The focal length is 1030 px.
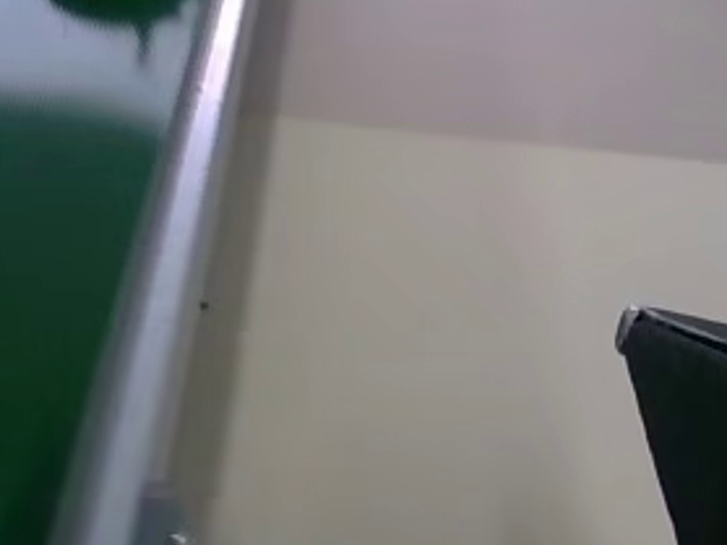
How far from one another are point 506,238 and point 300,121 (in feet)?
0.24

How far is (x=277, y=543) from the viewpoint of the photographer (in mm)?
202

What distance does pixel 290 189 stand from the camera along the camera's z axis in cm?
28.7

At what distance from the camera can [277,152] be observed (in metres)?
0.30

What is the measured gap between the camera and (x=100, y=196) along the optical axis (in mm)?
183

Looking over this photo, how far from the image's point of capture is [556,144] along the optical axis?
310 millimetres

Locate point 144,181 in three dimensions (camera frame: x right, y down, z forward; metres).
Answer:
(-0.041, -0.017, 0.187)

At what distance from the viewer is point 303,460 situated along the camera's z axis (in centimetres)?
21.8

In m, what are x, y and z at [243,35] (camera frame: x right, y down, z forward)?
(-0.027, -0.053, 0.231)

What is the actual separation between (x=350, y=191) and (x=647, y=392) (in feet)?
0.62

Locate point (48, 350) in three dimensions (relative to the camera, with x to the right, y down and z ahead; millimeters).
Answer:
(-50, 12, 157)

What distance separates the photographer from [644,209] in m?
0.29

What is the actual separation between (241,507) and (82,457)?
0.07m

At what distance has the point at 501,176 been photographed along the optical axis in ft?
0.98

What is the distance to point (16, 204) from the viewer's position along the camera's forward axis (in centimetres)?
18.1
